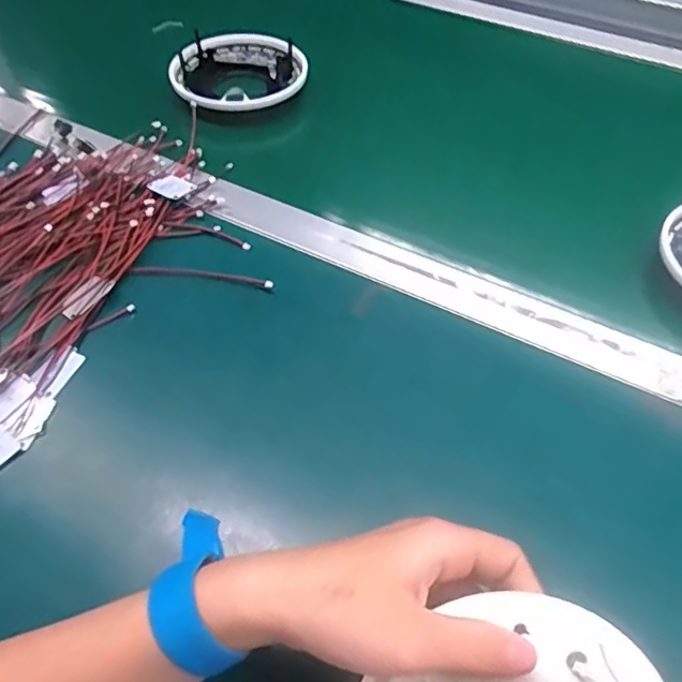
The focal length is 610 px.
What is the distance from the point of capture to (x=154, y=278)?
450mm

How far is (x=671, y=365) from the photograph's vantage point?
40.4 centimetres

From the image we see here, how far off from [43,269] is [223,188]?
0.156m

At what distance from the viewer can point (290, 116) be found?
0.592 meters

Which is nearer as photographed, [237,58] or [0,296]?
[0,296]

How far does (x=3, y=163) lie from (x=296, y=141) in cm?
25.6

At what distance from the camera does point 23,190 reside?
0.503m

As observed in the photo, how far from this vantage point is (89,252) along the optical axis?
459mm

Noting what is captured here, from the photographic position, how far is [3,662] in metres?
0.240

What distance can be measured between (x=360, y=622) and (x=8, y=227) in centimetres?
40.6

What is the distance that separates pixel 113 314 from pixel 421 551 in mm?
290

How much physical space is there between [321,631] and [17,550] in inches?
8.41

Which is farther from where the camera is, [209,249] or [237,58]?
[237,58]

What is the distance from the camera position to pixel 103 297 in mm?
438

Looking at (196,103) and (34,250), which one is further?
(196,103)

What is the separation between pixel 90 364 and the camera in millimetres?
409

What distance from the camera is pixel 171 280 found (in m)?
0.451

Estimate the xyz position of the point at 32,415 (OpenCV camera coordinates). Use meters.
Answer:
(-0.190, 0.046, 0.378)

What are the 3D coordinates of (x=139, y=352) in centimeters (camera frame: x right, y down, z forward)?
(-13.7, 0.8, 41.7)

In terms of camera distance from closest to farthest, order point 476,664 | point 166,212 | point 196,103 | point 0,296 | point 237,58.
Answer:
point 476,664
point 0,296
point 166,212
point 196,103
point 237,58

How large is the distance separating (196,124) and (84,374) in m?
0.260

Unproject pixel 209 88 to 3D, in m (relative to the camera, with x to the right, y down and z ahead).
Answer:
(-0.129, -0.247, 0.601)

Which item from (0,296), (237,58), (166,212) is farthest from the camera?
(237,58)
